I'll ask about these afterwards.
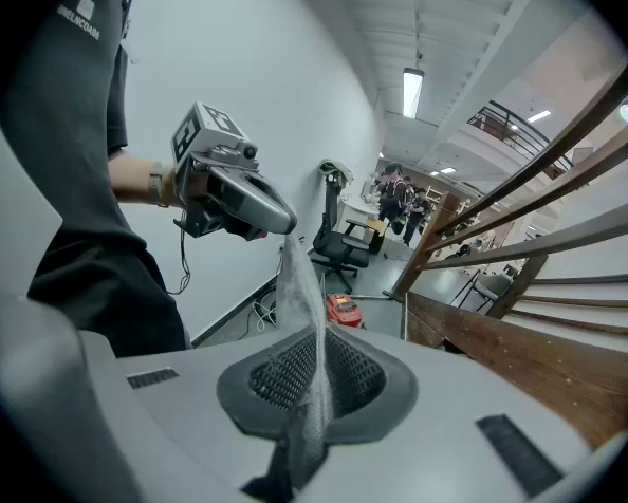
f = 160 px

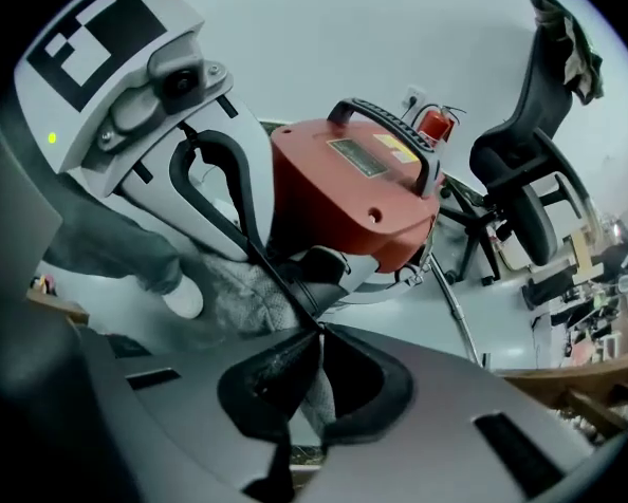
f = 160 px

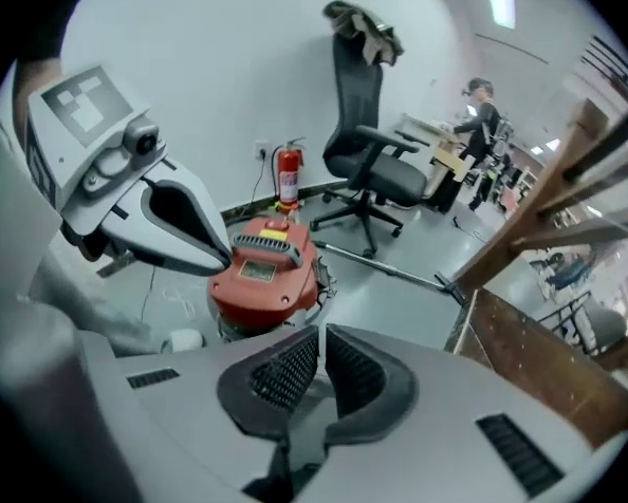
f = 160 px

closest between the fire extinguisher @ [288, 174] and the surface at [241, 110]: the surface at [241, 110]
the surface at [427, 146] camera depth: 75 centimeters
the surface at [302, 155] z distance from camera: 97 centimeters
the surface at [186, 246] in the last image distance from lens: 11 centimeters
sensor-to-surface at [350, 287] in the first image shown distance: 170 centimeters
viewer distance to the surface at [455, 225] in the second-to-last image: 77 centimeters
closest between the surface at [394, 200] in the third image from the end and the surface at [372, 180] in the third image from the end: the surface at [394, 200] in the third image from the end
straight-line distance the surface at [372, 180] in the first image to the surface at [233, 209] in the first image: 395 centimeters
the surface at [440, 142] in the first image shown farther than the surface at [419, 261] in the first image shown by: 85 centimeters
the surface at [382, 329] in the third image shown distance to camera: 67 centimeters
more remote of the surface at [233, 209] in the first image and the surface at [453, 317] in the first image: the surface at [453, 317] in the first image
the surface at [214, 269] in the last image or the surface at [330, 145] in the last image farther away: the surface at [330, 145] in the last image
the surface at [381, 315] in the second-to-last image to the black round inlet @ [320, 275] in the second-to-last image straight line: 50 centimeters
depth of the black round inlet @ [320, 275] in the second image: 14 centimeters
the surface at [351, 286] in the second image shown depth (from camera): 15 centimeters
